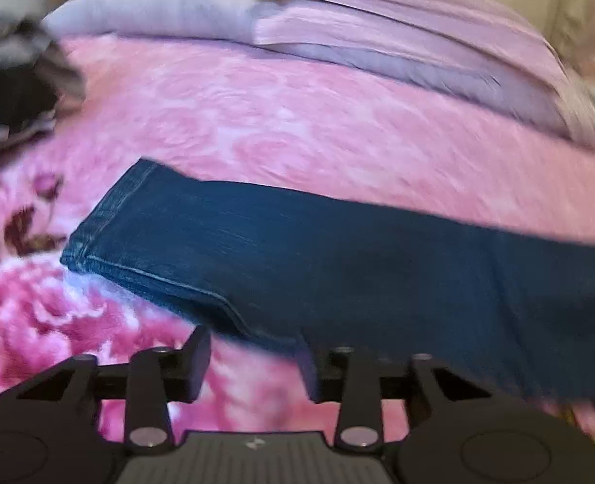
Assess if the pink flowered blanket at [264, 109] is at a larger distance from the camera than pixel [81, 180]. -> yes
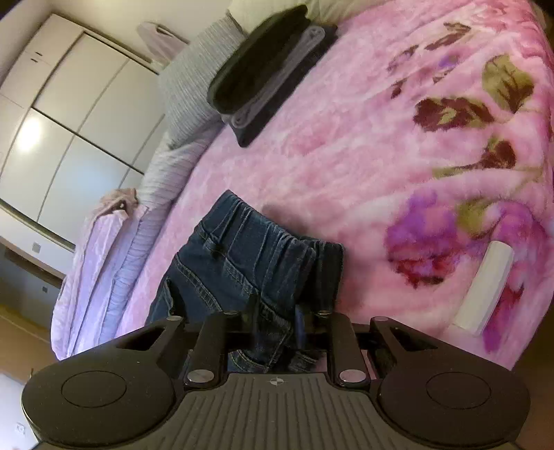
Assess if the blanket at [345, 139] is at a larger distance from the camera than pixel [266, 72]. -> no
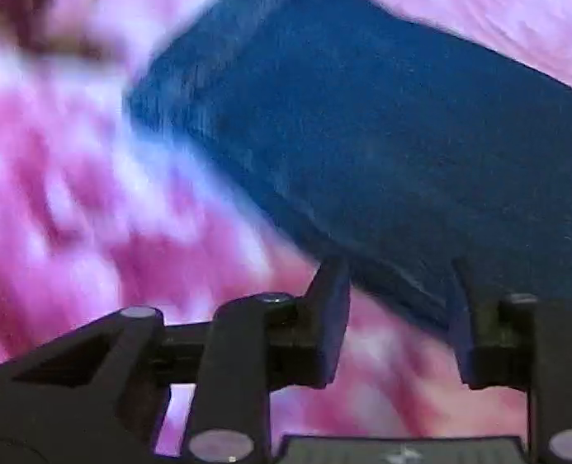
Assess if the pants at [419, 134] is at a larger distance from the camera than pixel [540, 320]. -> yes
